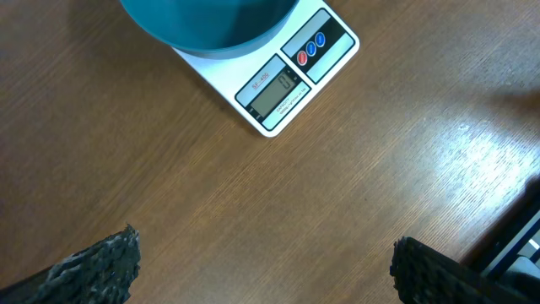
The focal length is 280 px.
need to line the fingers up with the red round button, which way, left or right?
right
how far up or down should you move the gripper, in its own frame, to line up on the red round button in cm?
up by 3.6 cm
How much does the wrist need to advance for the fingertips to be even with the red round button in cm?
24.7 cm
